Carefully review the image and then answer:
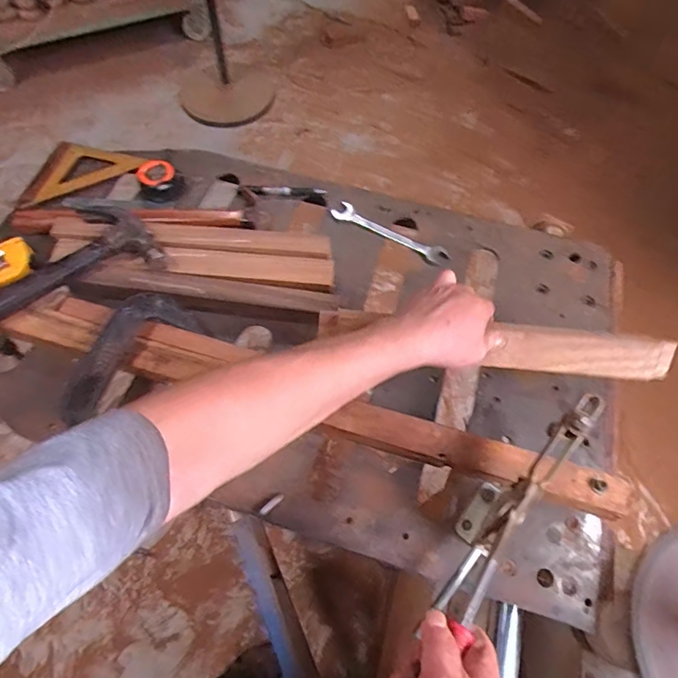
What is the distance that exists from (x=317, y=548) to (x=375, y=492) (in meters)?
0.804

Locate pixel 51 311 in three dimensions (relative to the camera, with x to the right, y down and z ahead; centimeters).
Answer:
(-36.1, -3.4, 57.7)

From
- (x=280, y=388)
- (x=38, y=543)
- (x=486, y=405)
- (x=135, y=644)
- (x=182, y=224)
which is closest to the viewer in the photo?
(x=38, y=543)

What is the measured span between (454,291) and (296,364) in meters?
0.189

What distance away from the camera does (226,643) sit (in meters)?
1.133

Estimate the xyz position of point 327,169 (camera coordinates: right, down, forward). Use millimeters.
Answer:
(-44, -661, 1788)

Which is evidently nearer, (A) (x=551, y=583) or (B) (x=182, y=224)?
(A) (x=551, y=583)

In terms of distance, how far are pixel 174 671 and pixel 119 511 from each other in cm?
112.5

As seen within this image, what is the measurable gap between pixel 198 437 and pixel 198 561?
1069 mm

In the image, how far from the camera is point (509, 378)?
23.37 inches

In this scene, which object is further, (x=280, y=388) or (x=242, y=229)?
(x=242, y=229)

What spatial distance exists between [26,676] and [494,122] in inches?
90.63

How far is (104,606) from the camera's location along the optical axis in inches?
44.98

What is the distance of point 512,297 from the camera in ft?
2.127

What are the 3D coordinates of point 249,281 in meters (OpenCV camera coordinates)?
(-0.119, -0.076, 0.608)

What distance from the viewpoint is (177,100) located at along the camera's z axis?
1.988 metres

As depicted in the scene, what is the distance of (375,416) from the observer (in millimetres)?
541

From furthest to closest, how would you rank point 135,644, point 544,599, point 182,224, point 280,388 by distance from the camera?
point 135,644
point 182,224
point 544,599
point 280,388

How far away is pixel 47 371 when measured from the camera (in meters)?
0.602

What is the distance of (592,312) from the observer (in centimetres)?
63.7

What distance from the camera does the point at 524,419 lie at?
0.573 metres

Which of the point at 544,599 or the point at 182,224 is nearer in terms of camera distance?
the point at 544,599

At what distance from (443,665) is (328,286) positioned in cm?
43.3
